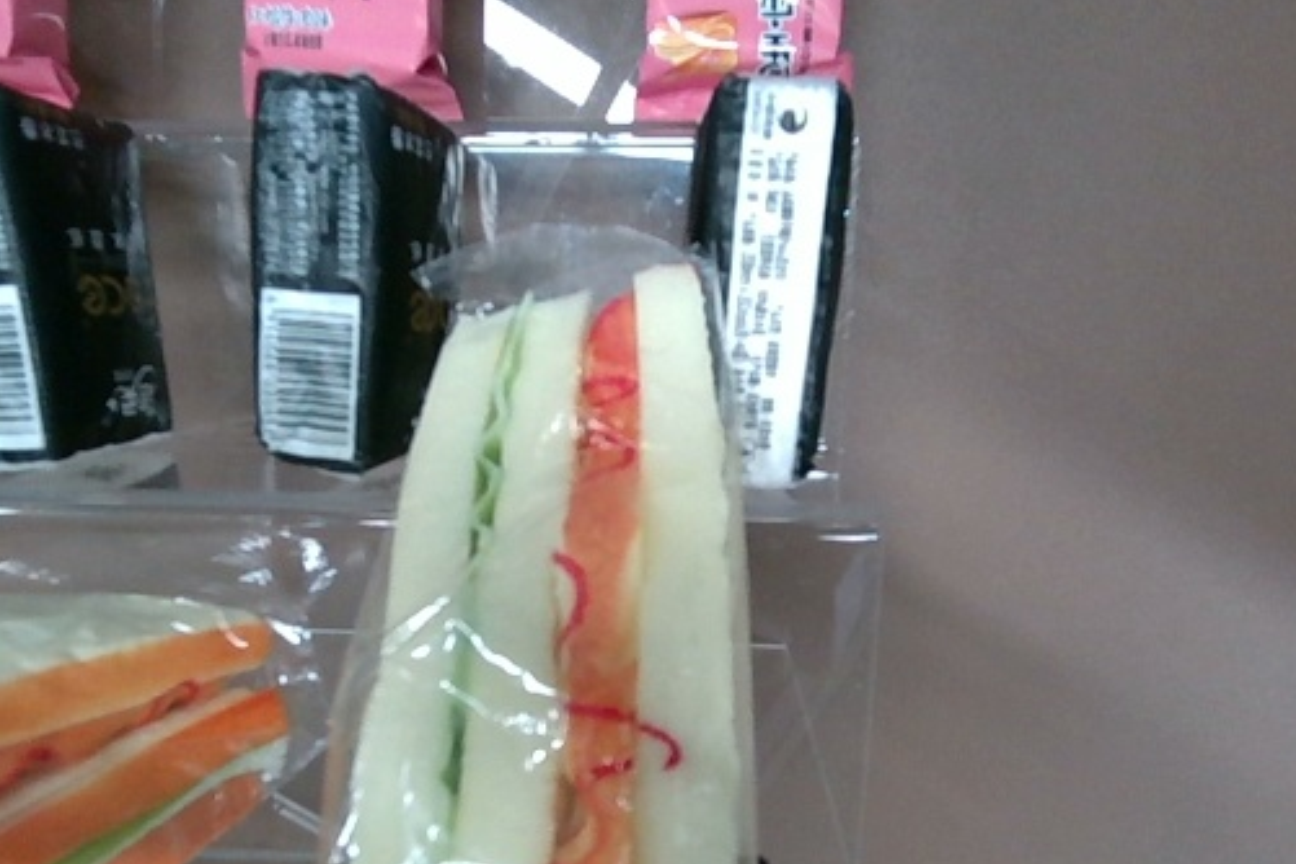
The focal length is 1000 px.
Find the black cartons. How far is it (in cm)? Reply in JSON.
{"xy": [347, 270], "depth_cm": 18.8}
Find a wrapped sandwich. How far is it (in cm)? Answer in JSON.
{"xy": [554, 761], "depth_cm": 12.5}
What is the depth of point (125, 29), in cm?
31.5
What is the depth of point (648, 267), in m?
0.177
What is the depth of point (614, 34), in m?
0.308
